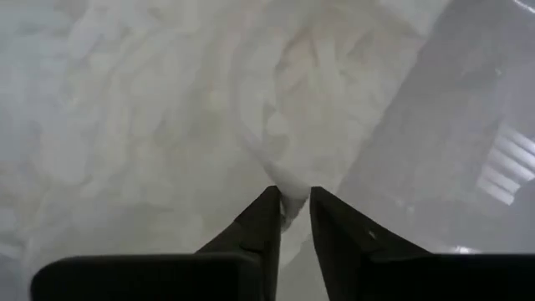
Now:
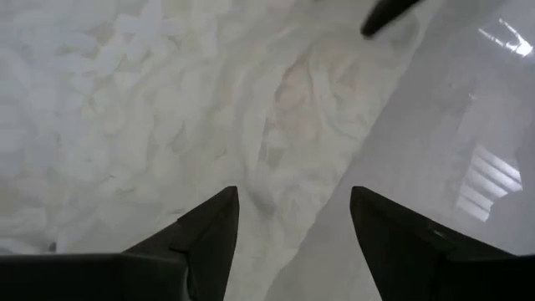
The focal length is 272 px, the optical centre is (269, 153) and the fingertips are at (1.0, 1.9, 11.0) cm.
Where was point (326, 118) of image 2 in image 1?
[334, 99]
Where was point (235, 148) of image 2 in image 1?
[233, 136]
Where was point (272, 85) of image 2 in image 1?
[271, 62]
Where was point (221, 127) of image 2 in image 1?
[215, 110]
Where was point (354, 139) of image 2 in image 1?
[364, 123]
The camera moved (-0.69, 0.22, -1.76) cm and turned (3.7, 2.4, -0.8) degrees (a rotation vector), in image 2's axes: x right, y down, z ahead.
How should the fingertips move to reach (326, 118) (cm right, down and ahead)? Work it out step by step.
Match in image 1: (334, 99)
Lens distortion: small
Corrected for the turn = (334, 99) rotated by (-3.7, -2.4, 0.8) degrees = (322, 118)
Shift in x = 322 - 326 = -4 px, too small to triangulate
Estimated depth ≈ 18.1 cm
Right of the camera = (x - centre x) * depth / focal length = (326 - 269) * 18.1 / 272 = 3.8 cm
Down from the camera = (y - centre y) * depth / focal length = (118 - 153) * 18.1 / 272 = -2.3 cm
From the fingertips = (right, down, depth) - fingertips = (3.8, -2.3, 18.1) - (1.0, 1.9, 11.0) = (2.8, -4.2, 7.1) cm
If I closed now, would that point be between the fingertips? no
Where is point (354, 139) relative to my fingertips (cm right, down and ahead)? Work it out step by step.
Match in image 1: (364, 123)
Lens distortion: small
Corrected for the turn = (364, 123) rotated by (-3.7, -2.4, 0.8) degrees = (351, 142)
Shift in x = 351 - 354 = -3 px, too small to triangulate
Estimated depth ≈ 18.4 cm
Right of the camera = (x - centre x) * depth / focal length = (354 - 269) * 18.4 / 272 = 5.7 cm
Down from the camera = (y - centre y) * depth / focal length = (139 - 153) * 18.4 / 272 = -0.9 cm
From the fingertips = (right, down, depth) - fingertips = (5.7, -0.9, 18.4) - (1.0, 1.9, 11.0) = (4.7, -2.8, 7.4) cm
If I closed now, would that point be between the fingertips? no
